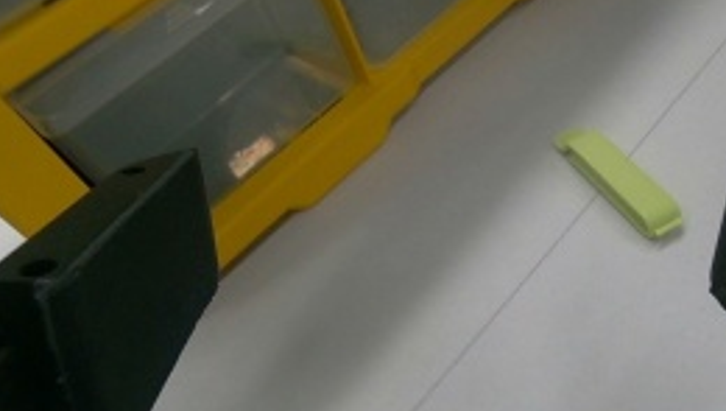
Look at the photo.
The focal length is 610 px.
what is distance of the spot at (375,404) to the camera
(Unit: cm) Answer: Estimated at 19.9 cm.
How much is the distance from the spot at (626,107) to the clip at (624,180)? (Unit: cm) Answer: 5.5 cm
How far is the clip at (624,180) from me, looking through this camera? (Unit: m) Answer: About 0.210 m.
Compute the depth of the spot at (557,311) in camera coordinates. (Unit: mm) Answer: Roughly 197 mm.
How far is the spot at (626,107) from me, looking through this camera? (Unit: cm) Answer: Looks like 25.0 cm.
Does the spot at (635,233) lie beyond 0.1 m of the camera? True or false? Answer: True
